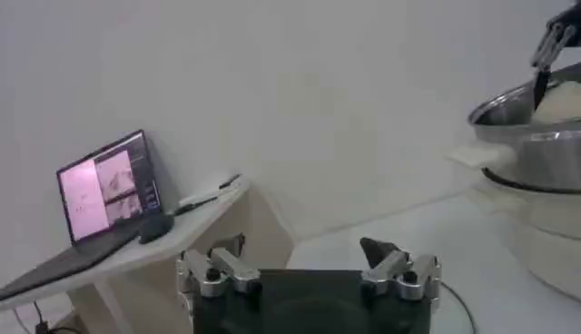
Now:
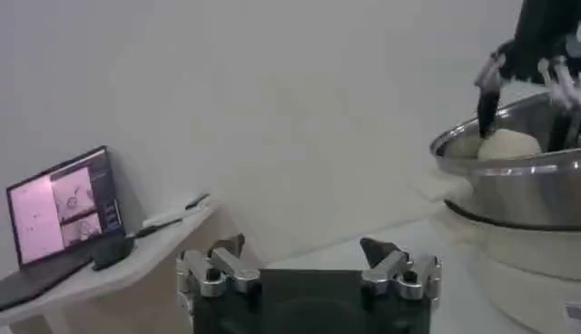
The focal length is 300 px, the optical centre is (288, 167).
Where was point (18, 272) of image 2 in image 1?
[71, 248]
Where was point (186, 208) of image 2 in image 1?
[220, 187]
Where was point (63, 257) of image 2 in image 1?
[109, 234]
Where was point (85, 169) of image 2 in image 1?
[125, 152]
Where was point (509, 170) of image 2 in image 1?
[557, 133]
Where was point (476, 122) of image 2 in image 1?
[521, 90]
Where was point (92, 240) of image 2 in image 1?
[133, 219]
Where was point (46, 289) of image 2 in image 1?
[100, 260]
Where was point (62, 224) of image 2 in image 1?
[106, 204]
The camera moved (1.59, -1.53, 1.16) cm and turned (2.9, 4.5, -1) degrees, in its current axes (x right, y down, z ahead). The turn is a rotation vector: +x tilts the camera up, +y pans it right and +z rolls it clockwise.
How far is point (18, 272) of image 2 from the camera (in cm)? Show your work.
Match in image 1: (71, 248)
Lens distortion: small
Corrected for the turn = (71, 248) rotated by (-2.9, -4.5, 1) degrees = (27, 266)
Shift in x = 27 - 18 = 9 px, too small to triangulate
Depth ≈ 83.1 cm
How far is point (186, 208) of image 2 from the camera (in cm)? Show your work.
Match in image 1: (220, 187)
Lens distortion: small
Corrected for the turn = (220, 187) rotated by (-2.9, -4.5, 1) degrees = (194, 201)
Shift in x = 194 - 186 = 8 px, too small to triangulate
Depth ≈ 72.7 cm
